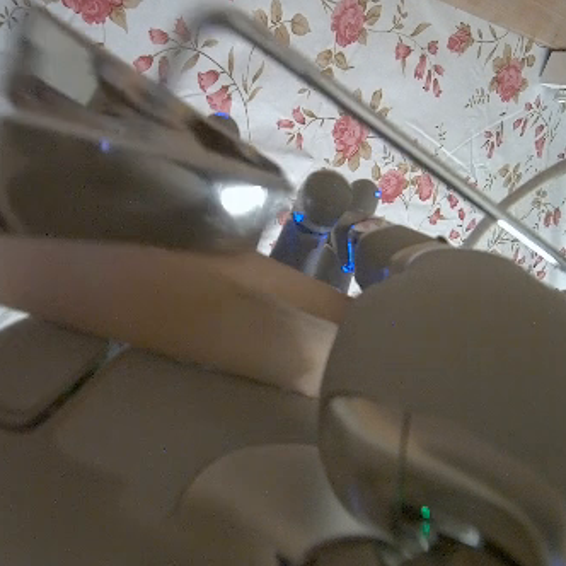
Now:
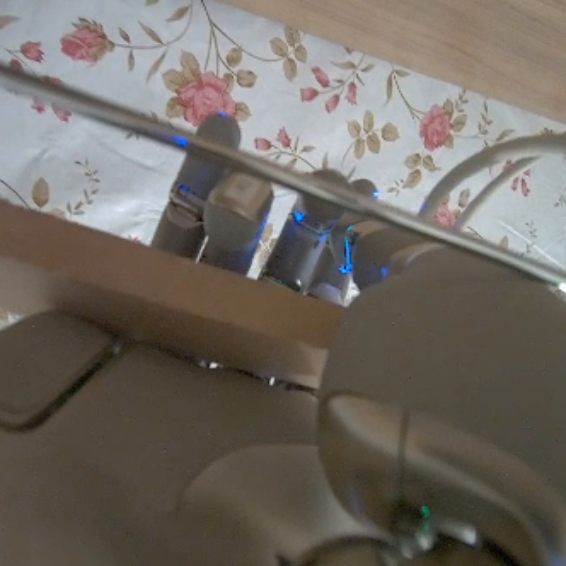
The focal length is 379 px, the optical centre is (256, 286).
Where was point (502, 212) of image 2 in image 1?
[413, 114]
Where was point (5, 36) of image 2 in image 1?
out of view
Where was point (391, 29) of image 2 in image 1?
out of view
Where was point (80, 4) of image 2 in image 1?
out of view
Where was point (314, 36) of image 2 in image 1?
out of view
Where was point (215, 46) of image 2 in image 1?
out of view
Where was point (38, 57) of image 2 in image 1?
out of view
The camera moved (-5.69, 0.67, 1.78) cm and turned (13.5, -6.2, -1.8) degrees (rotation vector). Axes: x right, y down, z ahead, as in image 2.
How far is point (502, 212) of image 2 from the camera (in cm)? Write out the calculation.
In image 1: (413, 114)
Lens distortion: small, but non-square pixels can throw off triangulation
Depth by eye ≈ 52.8 cm
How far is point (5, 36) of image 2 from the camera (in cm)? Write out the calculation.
In image 1: out of view, so can't triangulate
Depth by eye ≈ 35.3 cm
